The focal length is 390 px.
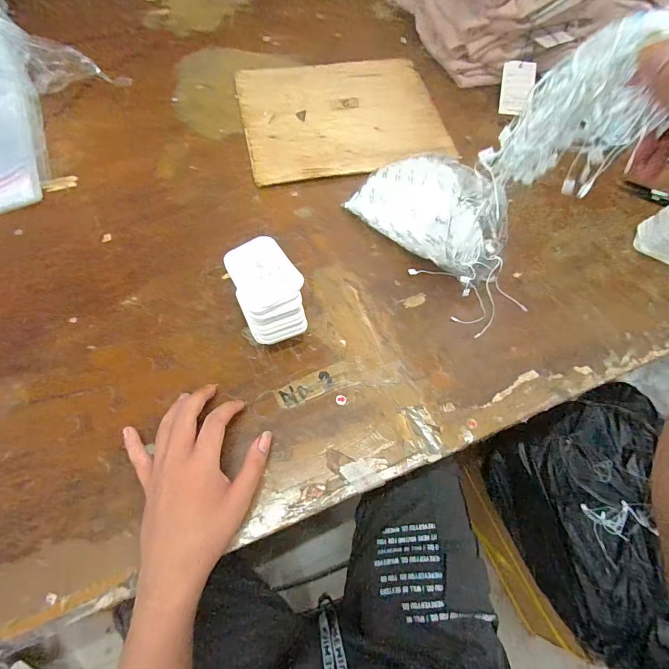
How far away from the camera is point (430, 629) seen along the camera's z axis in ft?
1.331

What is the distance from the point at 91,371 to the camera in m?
0.407

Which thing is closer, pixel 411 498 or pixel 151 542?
pixel 151 542

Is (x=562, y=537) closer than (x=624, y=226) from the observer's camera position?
No

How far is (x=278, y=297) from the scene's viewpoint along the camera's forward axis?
0.353 m

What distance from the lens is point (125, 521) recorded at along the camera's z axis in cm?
34.4

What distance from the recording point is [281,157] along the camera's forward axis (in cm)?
54.0

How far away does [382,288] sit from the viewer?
45.7 cm

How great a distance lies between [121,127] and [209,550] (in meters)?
0.566

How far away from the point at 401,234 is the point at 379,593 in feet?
1.338

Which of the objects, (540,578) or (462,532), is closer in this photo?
(462,532)

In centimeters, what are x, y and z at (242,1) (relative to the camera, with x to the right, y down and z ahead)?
(-16.3, -59.1, 71.5)

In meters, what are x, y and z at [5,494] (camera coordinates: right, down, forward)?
(-0.291, 0.142, 0.352)

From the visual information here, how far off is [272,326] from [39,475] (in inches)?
9.83

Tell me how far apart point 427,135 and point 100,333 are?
1.640 feet

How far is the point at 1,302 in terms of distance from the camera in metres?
0.435

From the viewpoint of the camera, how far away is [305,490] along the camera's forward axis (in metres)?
0.356

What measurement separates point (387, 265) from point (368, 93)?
31.7 centimetres

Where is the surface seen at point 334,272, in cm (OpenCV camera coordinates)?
(0.0, -7.3, 46.5)

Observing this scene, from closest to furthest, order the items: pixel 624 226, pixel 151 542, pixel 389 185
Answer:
pixel 151 542 < pixel 389 185 < pixel 624 226

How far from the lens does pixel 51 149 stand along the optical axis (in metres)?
0.533

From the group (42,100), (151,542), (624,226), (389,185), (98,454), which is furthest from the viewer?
(42,100)

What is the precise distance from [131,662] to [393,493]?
32.2 cm
